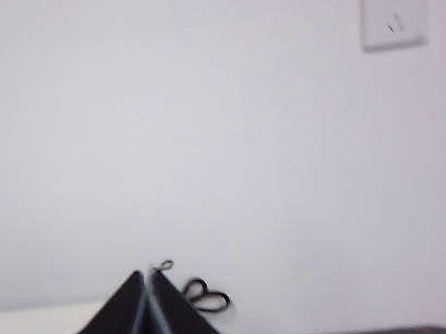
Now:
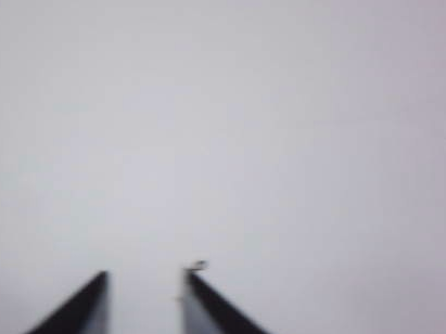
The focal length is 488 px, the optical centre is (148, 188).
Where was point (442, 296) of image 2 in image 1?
[340, 185]
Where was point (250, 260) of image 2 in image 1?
[161, 170]
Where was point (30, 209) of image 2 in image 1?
out of view
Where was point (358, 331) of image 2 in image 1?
[268, 228]
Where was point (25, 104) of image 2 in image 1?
out of view
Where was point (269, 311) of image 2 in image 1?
[184, 219]
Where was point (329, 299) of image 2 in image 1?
[239, 200]
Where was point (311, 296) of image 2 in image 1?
[223, 199]
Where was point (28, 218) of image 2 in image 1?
out of view
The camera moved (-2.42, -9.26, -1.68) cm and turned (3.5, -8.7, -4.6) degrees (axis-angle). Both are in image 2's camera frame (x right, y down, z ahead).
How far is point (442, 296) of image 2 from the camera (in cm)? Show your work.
Match in image 1: (340, 185)
Lens distortion: small
Corrected for the turn = (340, 185) rotated by (-3.5, 8.7, 4.6) degrees = (431, 236)
Disparity in y = 236 - 296 = -60 px
Pixels from centre = 236 - 188 = 48 px
Depth = (focal length · move down - pixels from centre · move ahead) / disparity = (488 · (-9.26) - 48 · (-1.68)) / (-60) = (-4518.88 - (-80.64)) / (-60) = -4438.24 / (-60) = 74.0 cm
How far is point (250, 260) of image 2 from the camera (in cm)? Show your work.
Match in image 1: (161, 170)
Lens distortion: small
Corrected for the turn = (161, 170) rotated by (-3.5, 8.7, 4.6) degrees = (236, 204)
Disparity in y = 204 - 260 = -56 px
Pixels from centre = 204 - 188 = 16 px
Depth = (focal length · move down - pixels from centre · move ahead) / disparity = (488 · (-9.26) - 16 · (-1.68)) / (-56) = (-4518.88 - (-26.88)) / (-56) = -4492 / (-56) = 80.2 cm
